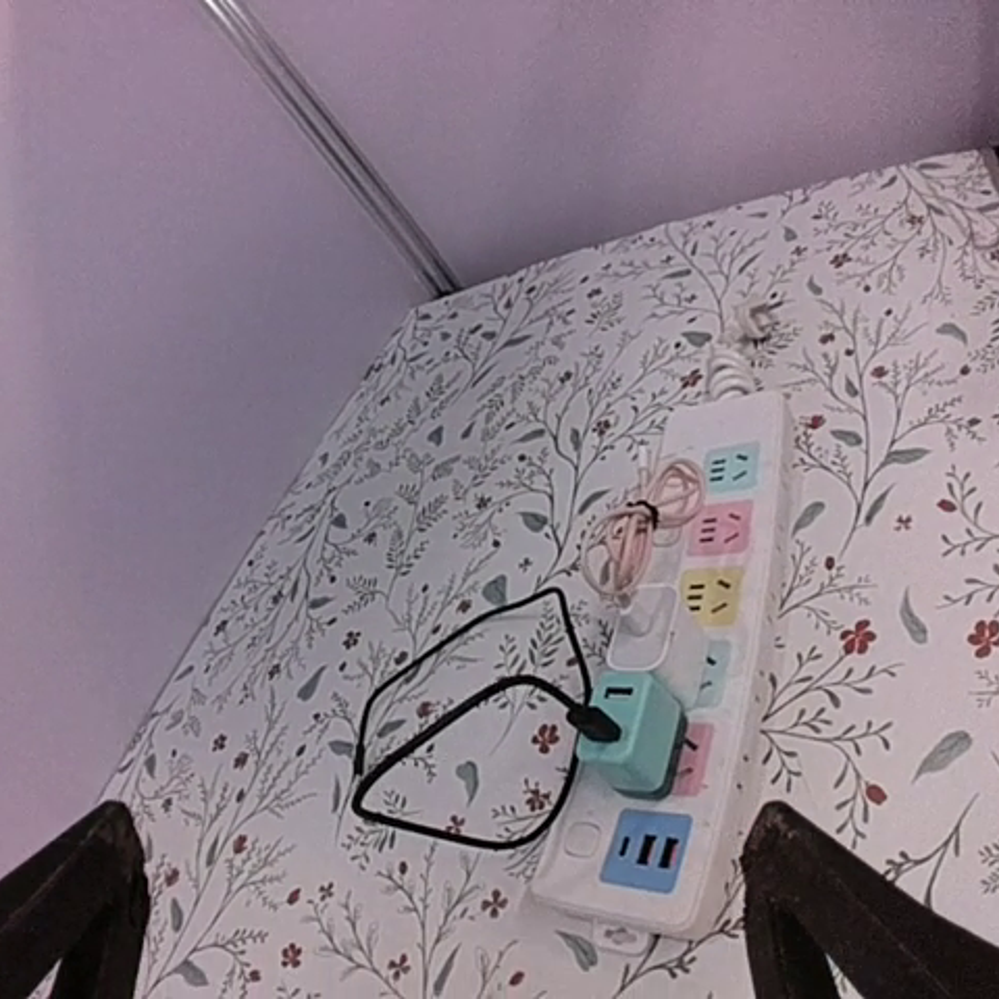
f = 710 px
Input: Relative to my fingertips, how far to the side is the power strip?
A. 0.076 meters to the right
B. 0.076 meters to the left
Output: A. 0.076 meters to the right
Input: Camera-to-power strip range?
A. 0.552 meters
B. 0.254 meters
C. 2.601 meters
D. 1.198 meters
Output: B. 0.254 meters
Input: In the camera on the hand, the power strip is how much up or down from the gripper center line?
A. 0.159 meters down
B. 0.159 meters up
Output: A. 0.159 meters down
